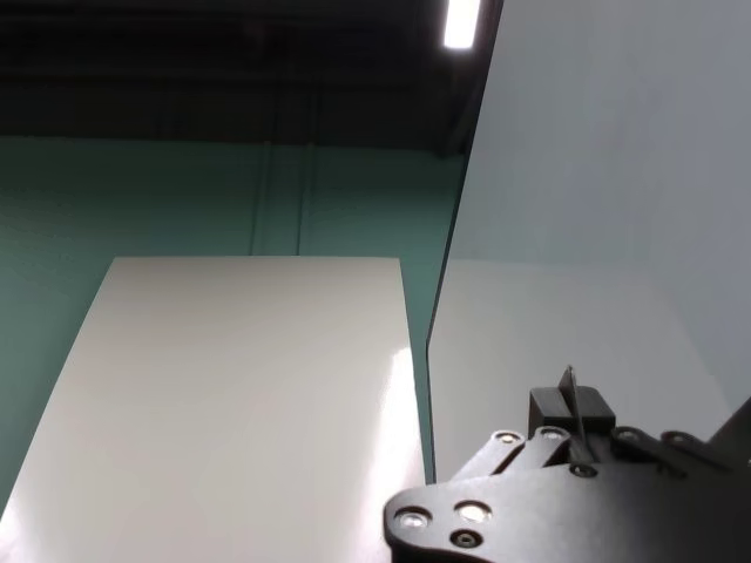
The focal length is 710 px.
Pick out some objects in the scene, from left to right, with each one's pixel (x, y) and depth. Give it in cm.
1. white panel: [200, 409], 154.7 cm
2. white panel: [502, 331], 55.2 cm

